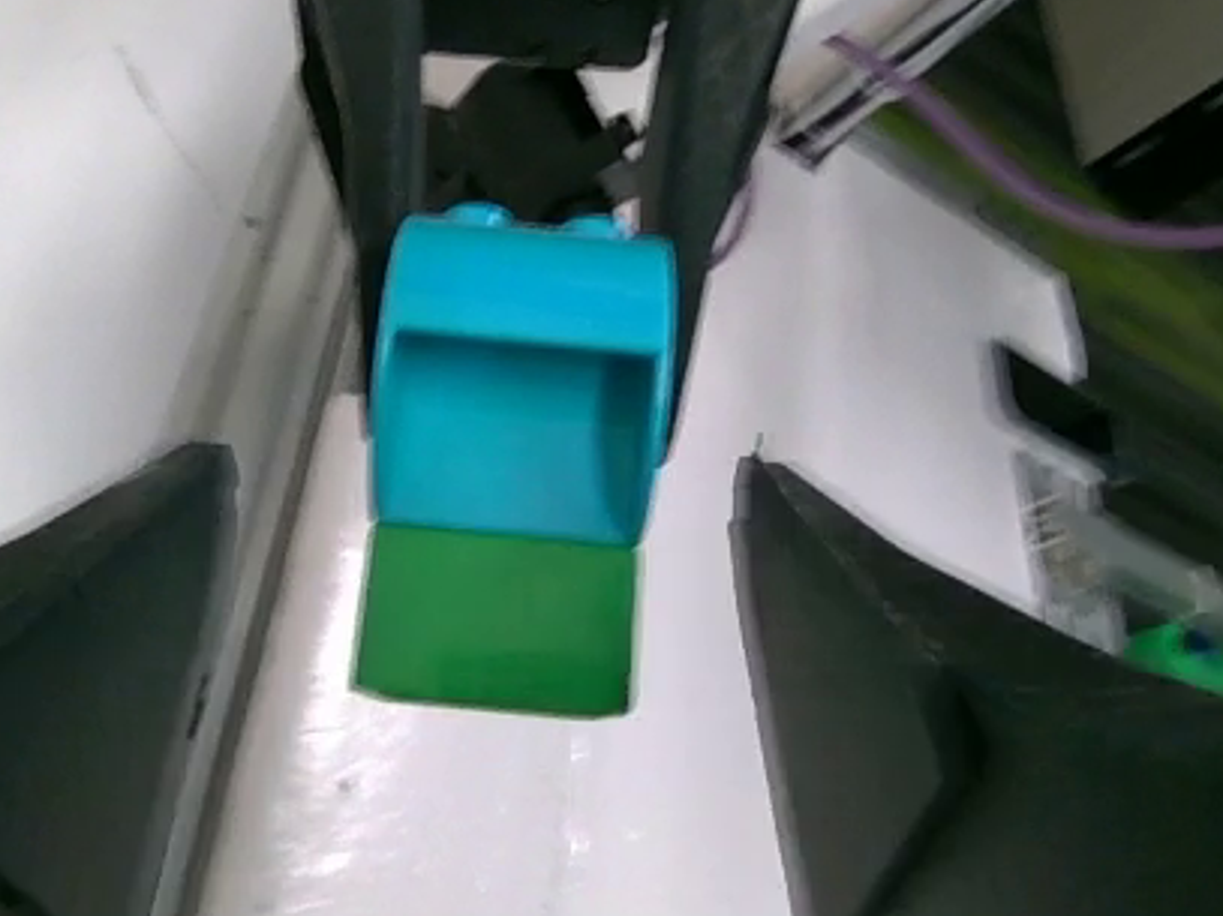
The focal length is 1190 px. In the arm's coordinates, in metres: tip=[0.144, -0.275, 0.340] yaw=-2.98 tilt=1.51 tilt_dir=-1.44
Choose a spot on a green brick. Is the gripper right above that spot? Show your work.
Green brick: pixel (497, 623)
Spot straight below the gripper: (474, 479)
Error right in the image ≈ 0.001 m
Error up in the image ≈ -0.021 m
Image right, in the arm's axes = (cos(yaw), sin(yaw)) = (cos(-2.98), sin(-2.98)) = (-0.987, -0.161)
Image up, in the arm's axes = (-sin(yaw), cos(yaw)) = (0.161, -0.987)
Move = error right · image right + error up · image up = 0.001 · (-0.987, -0.161) + (-0.021) · (0.161, -0.987) = (-0.004, 0.021) m
Target = tip + move = (0.144, -0.275) + (-0.004, 0.021) = (0.140, -0.254) m
Distance to move = √((-0.004)² + 0.021²) = 0.021 m
Lined up (within 0.02 m)? 0.021 ≥ 0.02, so no
